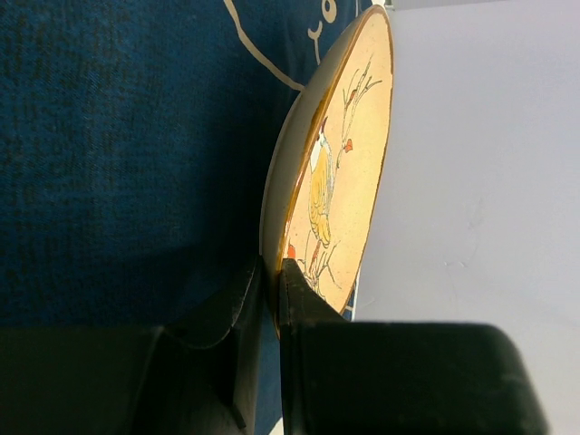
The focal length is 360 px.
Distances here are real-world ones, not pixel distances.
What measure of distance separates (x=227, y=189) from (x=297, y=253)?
0.057m

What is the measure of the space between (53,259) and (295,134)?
3.21 inches

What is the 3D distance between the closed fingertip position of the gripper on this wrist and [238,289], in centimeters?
4.6

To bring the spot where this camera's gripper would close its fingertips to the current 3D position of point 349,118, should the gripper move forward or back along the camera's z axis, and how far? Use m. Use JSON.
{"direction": "forward", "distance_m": 0.070}

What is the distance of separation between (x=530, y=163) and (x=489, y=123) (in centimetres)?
7.6

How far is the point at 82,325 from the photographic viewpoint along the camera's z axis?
99mm

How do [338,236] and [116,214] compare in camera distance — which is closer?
[116,214]

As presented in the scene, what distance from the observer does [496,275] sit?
50.8 cm

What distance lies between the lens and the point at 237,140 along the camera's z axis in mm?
161

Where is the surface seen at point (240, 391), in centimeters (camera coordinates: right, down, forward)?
(-1.2, 4.3, 8.9)

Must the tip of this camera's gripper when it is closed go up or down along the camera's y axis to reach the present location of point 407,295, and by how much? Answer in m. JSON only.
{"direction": "down", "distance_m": 0.098}

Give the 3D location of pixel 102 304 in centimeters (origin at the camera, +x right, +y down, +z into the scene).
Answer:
(-5.5, 2.4, 10.5)

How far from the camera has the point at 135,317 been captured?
118 millimetres

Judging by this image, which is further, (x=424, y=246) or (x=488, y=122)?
(x=424, y=246)

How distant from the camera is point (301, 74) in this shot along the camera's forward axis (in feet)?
0.702

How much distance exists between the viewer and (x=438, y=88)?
504mm

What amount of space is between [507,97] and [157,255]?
521 mm

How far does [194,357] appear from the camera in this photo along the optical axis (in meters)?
0.046

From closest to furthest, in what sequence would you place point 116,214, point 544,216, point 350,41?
point 116,214 < point 350,41 < point 544,216

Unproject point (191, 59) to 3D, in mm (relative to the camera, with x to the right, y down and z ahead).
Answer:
(-34, -58, 125)

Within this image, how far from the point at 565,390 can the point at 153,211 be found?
0.624 metres

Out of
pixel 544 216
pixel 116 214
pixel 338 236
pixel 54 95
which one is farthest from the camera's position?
pixel 544 216

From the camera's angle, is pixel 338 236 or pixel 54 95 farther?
pixel 338 236

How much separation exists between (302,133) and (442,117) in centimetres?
46.1

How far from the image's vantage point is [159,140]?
117mm

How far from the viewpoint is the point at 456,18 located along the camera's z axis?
1.584 feet

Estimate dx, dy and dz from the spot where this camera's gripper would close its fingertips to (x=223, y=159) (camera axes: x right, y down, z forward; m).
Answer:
(-0.022, -0.045, 0.003)
